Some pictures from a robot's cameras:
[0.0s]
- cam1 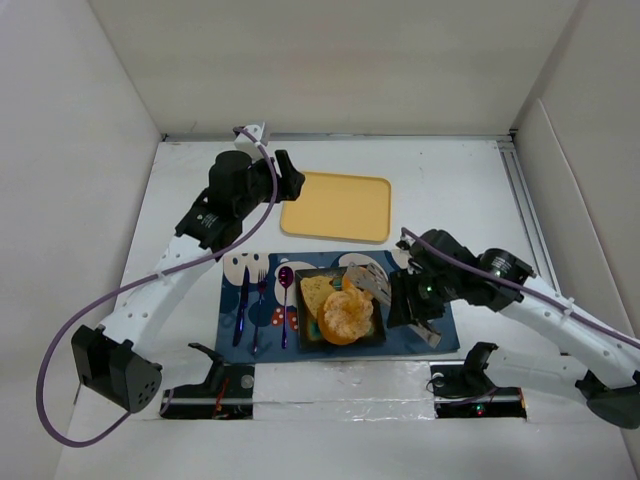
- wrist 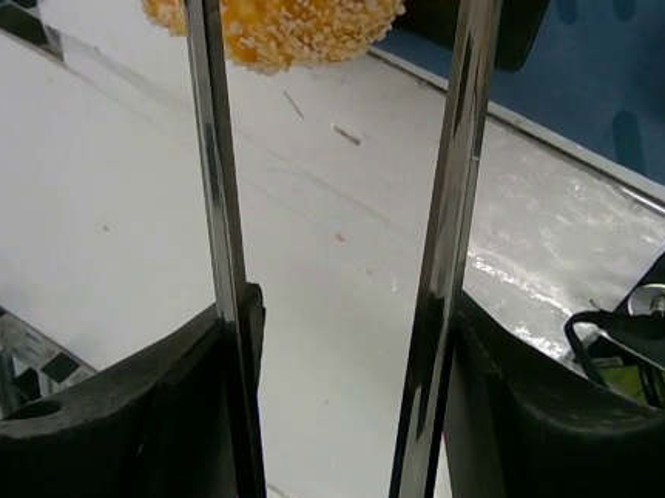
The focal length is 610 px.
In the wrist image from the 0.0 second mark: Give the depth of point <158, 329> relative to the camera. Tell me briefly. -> Maybe 0.581 m.
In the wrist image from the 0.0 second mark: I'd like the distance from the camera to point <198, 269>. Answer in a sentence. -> I'd say 0.494 m.
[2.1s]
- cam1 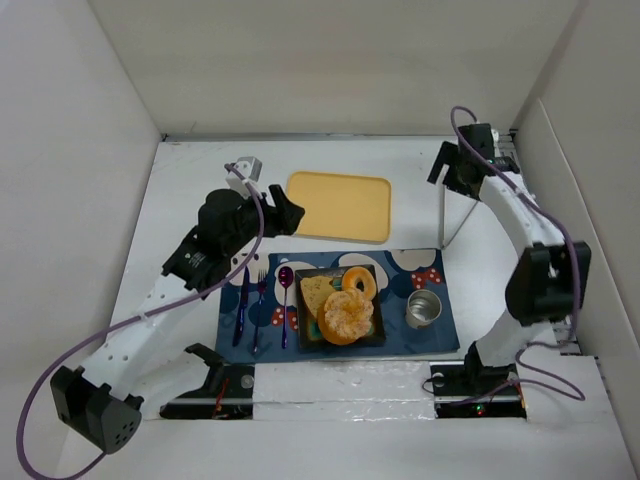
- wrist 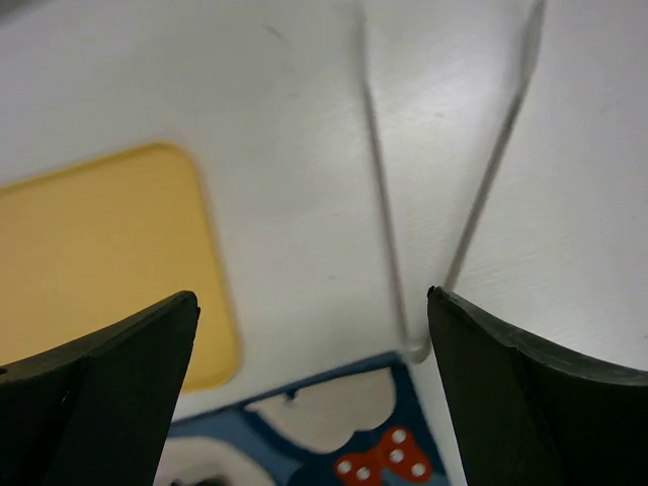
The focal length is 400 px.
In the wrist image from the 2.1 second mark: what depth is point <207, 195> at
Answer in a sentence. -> I'd estimate 0.348 m.
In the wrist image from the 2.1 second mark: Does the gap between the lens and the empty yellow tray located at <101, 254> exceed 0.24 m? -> Yes
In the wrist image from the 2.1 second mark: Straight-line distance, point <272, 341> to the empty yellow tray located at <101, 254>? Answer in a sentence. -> I get 0.179 m.
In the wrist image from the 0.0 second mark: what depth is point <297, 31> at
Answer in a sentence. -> The camera is 0.202 m from point <297, 31>.
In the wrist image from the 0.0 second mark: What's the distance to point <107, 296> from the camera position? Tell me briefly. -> Close to 0.594 m.
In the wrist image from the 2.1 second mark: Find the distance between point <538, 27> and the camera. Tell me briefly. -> 0.297 m or so.
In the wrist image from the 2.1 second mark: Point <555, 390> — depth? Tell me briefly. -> Maybe 0.067 m.
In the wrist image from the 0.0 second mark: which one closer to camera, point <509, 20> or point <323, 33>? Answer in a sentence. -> Point <323, 33> is closer to the camera.
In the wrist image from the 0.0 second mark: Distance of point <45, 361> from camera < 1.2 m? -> Yes
